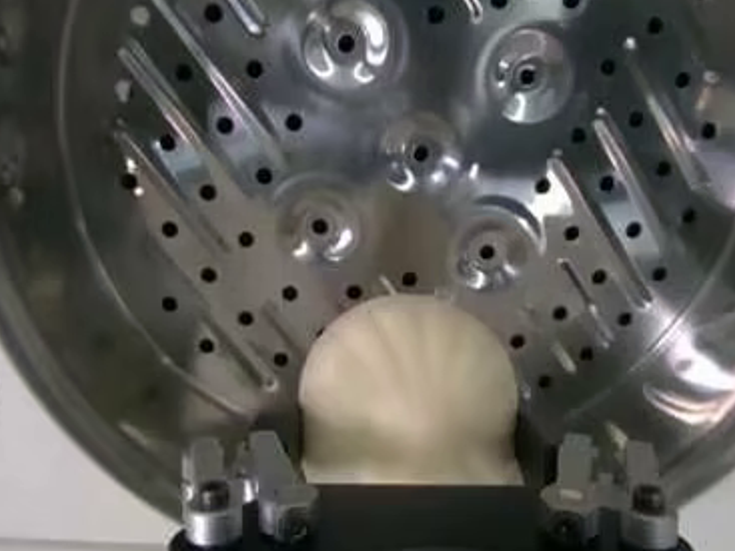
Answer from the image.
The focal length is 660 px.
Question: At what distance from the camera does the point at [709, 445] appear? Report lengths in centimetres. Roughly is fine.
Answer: The depth is 23 centimetres.

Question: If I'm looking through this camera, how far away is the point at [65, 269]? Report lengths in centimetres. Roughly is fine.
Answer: The depth is 25 centimetres.

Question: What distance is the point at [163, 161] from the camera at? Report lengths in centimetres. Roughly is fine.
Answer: 26 centimetres or so.

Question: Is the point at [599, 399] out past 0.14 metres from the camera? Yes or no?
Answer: yes

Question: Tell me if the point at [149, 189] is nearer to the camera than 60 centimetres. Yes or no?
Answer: yes

